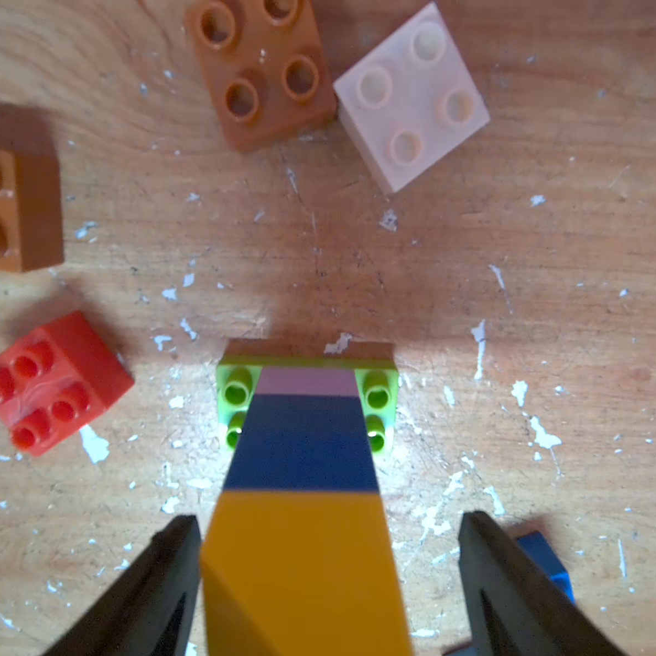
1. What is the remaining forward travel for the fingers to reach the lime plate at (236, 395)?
4 cm
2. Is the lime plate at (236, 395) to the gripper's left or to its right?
left
